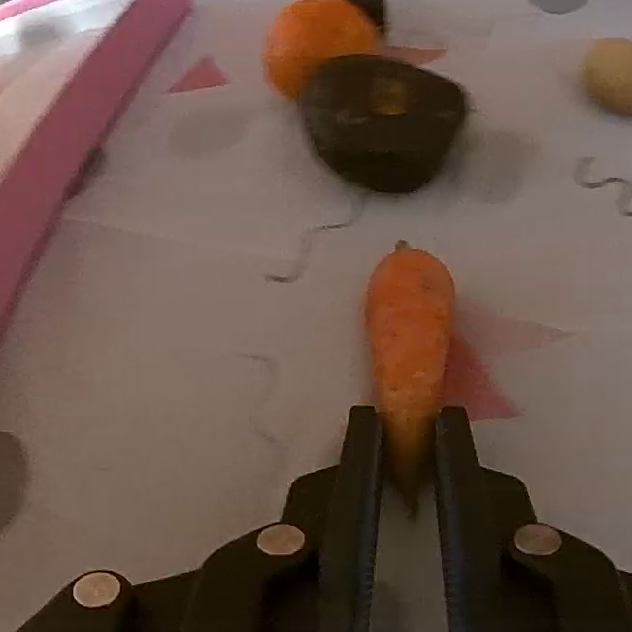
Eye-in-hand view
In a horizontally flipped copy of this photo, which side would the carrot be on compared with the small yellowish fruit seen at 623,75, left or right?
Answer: Right
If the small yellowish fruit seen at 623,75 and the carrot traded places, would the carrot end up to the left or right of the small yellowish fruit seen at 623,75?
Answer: Right
